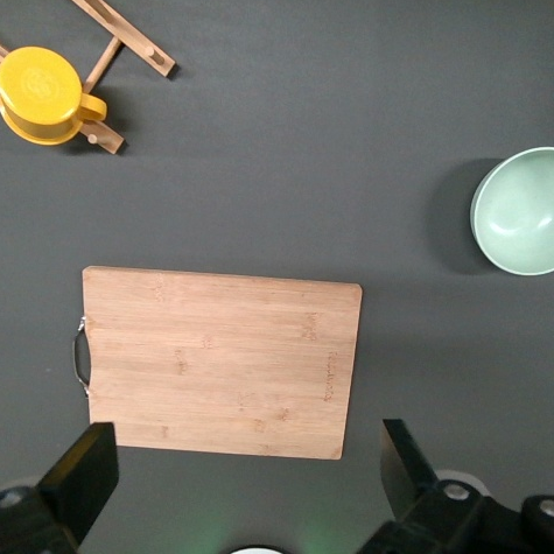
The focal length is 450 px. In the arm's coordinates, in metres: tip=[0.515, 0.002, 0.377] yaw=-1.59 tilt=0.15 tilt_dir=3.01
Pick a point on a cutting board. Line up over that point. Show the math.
Cutting board: pixel (211, 362)
Spot straight below the gripper: (275, 256)
Error right in the image ≈ -0.081 m
Error up in the image ≈ -0.129 m
Image right, in the arm's axes = (cos(yaw), sin(yaw)) = (cos(-1.59), sin(-1.59)) = (-0.019, -1.000)
Image up, in the arm's axes = (-sin(yaw), cos(yaw)) = (1.000, -0.019)
Move = error right × image right + error up × image up = -0.081 × (-0.019, -1.000) + (-0.129) × (1.000, -0.019) = (-0.127, 0.083) m
Target = tip + move = (0.515, 0.002) + (-0.127, 0.083) = (0.388, 0.085) m
Length of the move = √((-0.127)² + 0.083²) = 0.152 m
Lined up before moving (within 0.02 m)? 0.152 ≥ 0.02, so no
